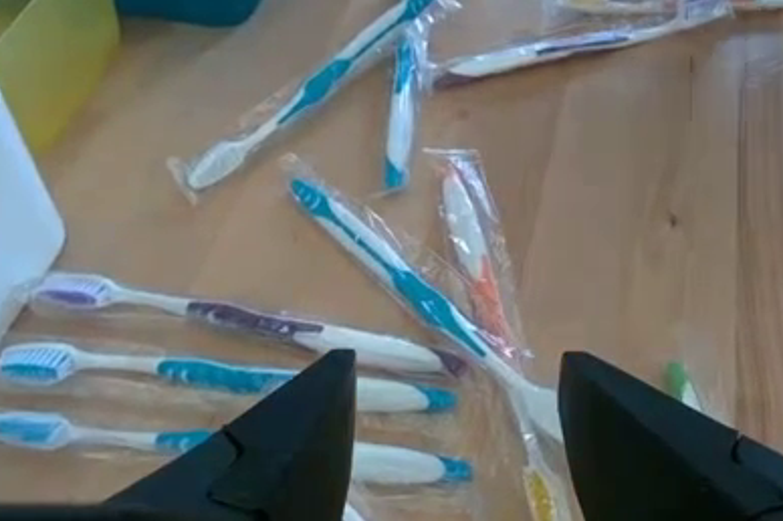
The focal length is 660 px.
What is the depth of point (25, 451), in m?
0.248
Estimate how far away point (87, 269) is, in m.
0.296
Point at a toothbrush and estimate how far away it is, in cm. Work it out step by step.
Pixel: (77, 291)
Edge pixels: (38, 285), (465, 364)
Size in pixels = √((465 - 38)² + (364 - 285)²) = 434 px
Physical size ≈ 18.5 cm
Distance = focal length × physical size / size in pixels = 660 × 18.5 / 434 = 28.1 cm
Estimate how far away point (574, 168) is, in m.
0.331
